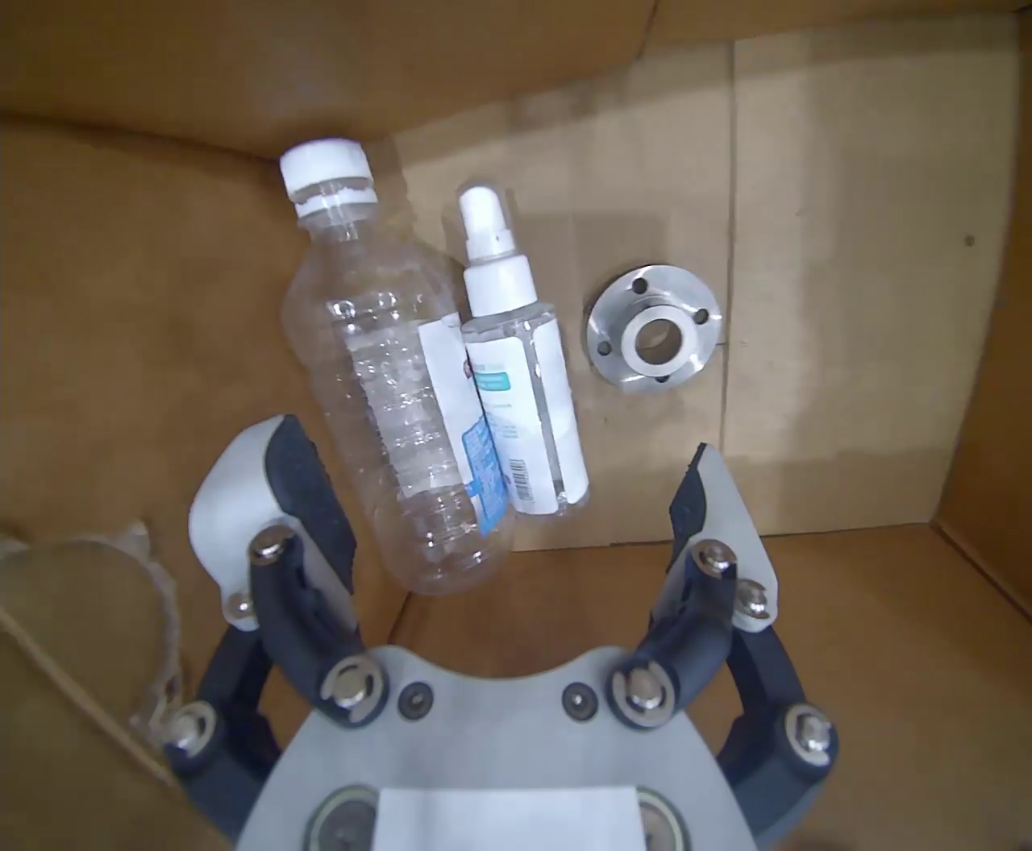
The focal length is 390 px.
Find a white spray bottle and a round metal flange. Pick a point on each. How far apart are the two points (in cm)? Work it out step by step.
White spray bottle: pixel (510, 338), depth: about 15.7 cm
Round metal flange: pixel (654, 326), depth: about 18.4 cm
Difference in the image plane: about 7.1 cm
Depth difference = 18.4 - 15.7 = 2.7 cm
Straight-line distance = sqrt(difference in the image plane^2 + depth difference^2) = sqrt(7.1^2 + 2.7^2) = 7.6 cm
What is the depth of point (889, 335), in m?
0.176
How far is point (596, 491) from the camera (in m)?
0.225
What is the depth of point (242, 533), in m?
0.080
